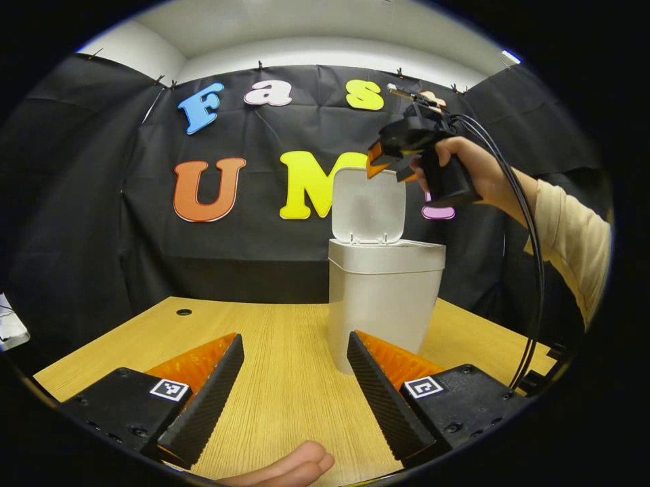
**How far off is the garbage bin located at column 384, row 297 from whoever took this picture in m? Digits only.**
0.305

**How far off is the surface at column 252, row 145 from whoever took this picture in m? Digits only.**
0.728

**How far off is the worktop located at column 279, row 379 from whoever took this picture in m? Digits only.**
0.302

